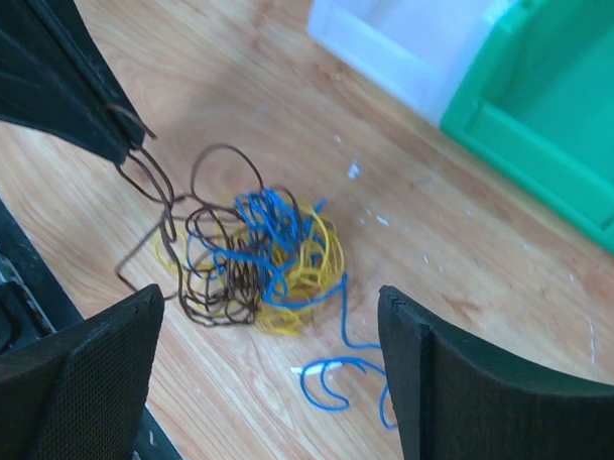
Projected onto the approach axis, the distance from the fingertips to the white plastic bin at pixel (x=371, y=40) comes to 19.5 centimetres.
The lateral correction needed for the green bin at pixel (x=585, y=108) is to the right.
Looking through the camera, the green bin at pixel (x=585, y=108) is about 27.0 centimetres away.
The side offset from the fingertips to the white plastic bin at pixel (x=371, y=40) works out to 5.8 centimetres right.
